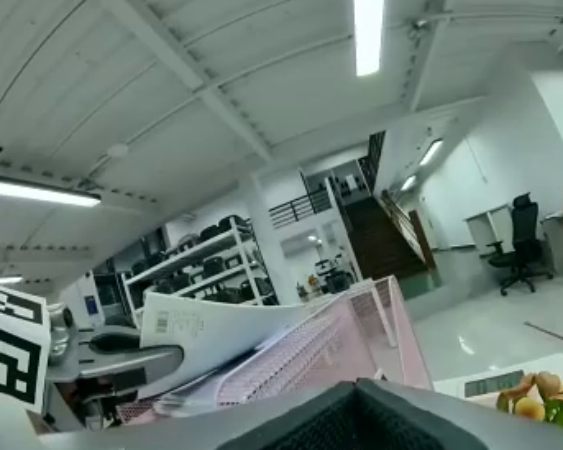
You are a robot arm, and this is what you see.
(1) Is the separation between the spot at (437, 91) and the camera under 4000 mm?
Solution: yes
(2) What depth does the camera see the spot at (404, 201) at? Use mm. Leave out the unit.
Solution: 5016
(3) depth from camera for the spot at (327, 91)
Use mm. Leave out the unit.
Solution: 2563
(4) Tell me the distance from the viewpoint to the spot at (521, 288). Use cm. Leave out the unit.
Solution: 188.0
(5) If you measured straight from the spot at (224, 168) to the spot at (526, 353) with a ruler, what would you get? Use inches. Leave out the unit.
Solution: 153.0
